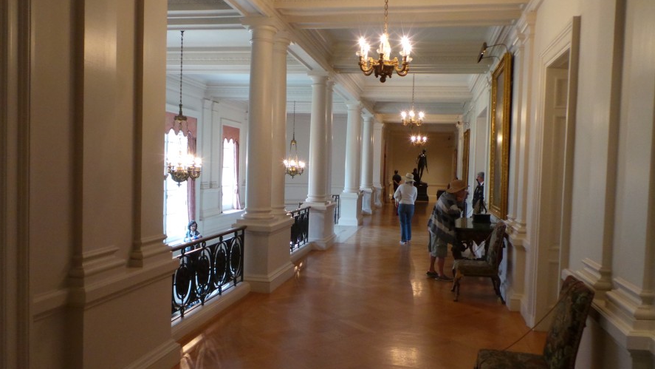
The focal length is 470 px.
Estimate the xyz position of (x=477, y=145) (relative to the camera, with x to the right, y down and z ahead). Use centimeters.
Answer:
(373, -97, 1155)

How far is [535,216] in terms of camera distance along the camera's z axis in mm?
4993

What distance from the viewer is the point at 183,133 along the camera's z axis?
13.7m

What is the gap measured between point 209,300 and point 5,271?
3.04 meters

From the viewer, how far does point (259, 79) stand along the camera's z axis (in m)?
6.41

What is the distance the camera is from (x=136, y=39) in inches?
137

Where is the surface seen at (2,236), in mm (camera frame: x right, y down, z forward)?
(-1695, 270, 2464)

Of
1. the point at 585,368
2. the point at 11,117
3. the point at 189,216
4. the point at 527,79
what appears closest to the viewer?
the point at 11,117

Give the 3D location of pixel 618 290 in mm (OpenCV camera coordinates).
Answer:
(1675, 612, 2650)

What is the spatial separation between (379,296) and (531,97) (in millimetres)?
3167

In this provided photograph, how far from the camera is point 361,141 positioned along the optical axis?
1771 centimetres

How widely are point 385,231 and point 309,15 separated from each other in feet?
25.8

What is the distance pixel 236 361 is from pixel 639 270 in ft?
10.2

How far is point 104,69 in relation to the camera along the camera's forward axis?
308cm

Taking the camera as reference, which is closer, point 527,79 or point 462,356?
point 462,356

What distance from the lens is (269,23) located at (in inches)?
249

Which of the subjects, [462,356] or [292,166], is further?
[292,166]

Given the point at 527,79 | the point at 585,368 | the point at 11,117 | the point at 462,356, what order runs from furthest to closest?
1. the point at 527,79
2. the point at 462,356
3. the point at 585,368
4. the point at 11,117

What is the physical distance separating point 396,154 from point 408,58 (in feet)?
81.1

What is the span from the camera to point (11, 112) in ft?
8.11

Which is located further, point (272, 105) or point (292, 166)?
point (292, 166)

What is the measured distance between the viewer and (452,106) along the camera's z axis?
16.4 m

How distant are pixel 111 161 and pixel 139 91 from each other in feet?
2.00
